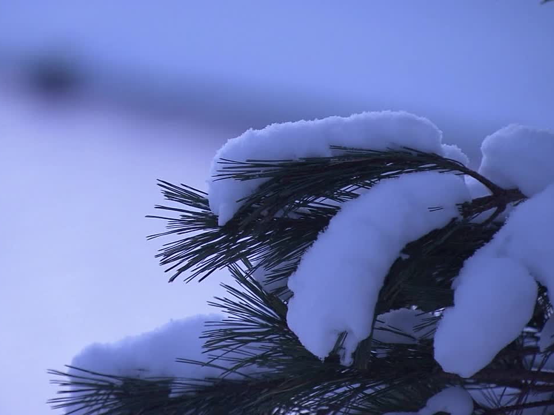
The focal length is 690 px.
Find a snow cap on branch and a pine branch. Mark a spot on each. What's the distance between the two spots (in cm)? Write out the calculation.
Snow cap on branch: pixel (319, 146), depth ≈ 46.2 cm
Pine branch: pixel (290, 206), depth ≈ 46.1 cm
Difference in the image plane ≈ 4.4 cm
Depth difference = 46.2 - 46.1 = 0.1 cm
Straight-line distance = sqrt(difference in the image plane^2 + depth difference^2) = sqrt(4.4^2 + 0.1^2) = 4.4 cm
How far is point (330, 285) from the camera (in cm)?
40.5
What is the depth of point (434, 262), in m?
0.450
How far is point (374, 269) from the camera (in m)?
0.406
